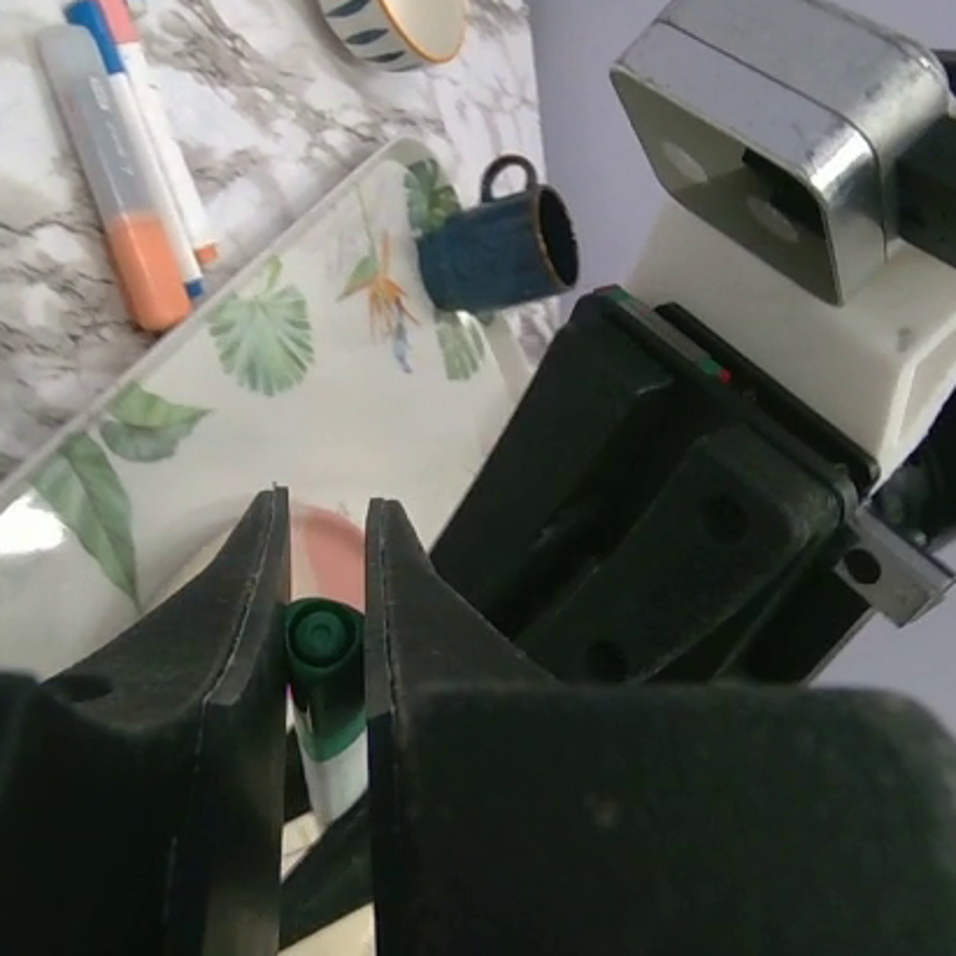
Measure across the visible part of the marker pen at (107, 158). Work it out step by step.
Physical span ~ 11.9 cm
Endpoints: (61, 26), (167, 327)
Span in the image = sqrt((167 - 61)**2 + (327 - 26)**2) = 319 px
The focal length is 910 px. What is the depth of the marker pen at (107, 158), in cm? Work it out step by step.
Distance = focal length * physical span / span in the image = 910 * 11.9 / 319 = 33.9 cm
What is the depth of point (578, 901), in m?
0.03
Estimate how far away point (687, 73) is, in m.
0.13
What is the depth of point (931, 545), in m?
0.20
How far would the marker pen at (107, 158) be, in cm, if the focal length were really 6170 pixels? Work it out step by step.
Distance = focal length * physical span / span in the image = 6170 * 11.9 / 319 = 230.2 cm
